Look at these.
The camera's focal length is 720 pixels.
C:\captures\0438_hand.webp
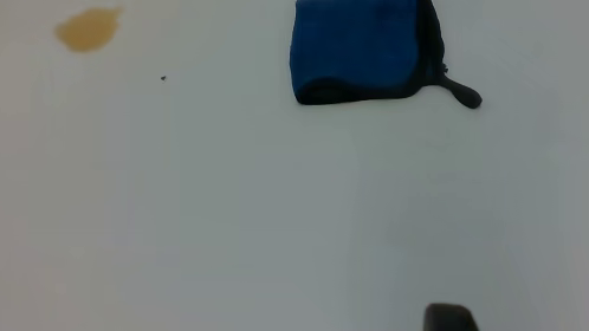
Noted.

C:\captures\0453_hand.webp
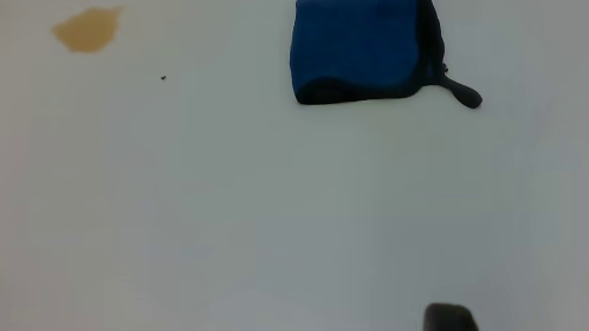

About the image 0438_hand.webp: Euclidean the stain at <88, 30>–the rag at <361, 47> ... 24 cm
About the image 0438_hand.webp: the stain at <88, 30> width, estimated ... 5 cm
